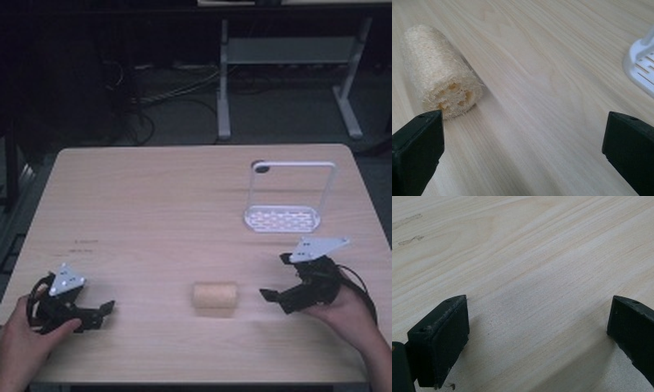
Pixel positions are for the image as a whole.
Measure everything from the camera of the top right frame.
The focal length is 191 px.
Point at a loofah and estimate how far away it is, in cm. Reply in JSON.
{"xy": [438, 78], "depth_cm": 13.1}
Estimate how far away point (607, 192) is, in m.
0.134
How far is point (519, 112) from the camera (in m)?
0.171
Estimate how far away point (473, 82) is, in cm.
14.6
